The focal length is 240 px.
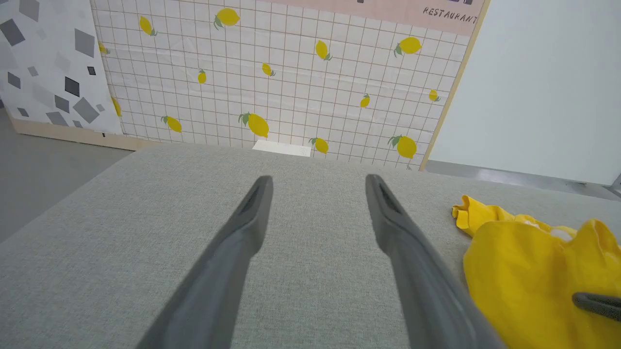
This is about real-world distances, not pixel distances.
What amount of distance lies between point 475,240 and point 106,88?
120.3 centimetres

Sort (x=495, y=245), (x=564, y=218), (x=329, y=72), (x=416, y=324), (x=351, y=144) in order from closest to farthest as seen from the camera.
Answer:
(x=416, y=324) < (x=495, y=245) < (x=564, y=218) < (x=329, y=72) < (x=351, y=144)

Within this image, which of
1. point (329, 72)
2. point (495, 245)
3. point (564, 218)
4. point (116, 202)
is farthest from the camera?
point (329, 72)

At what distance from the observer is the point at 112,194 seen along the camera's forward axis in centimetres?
30.0

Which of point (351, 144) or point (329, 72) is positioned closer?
point (329, 72)

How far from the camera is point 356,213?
0.30 metres

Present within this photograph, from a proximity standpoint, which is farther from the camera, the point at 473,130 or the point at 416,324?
the point at 473,130

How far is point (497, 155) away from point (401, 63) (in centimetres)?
76.4

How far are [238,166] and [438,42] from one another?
0.77 m

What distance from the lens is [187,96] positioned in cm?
88.3

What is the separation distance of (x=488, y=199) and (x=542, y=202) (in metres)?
0.12

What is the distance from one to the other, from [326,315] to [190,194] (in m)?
0.22

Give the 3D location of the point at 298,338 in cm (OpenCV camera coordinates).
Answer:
(-0.9, 13.0, 17.4)

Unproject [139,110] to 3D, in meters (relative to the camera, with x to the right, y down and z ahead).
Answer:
(-0.673, -0.218, 0.922)

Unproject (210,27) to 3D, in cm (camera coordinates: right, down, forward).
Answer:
(-32.3, -45.0, 76.2)

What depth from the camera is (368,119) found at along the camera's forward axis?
0.89 metres

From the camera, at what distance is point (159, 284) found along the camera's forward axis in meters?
0.20

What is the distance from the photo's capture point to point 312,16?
2.413 feet

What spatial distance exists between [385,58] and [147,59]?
32.62 inches

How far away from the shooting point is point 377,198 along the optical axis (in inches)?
3.63

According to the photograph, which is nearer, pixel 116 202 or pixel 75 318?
pixel 75 318

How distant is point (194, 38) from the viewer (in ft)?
2.56

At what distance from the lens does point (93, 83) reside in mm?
870
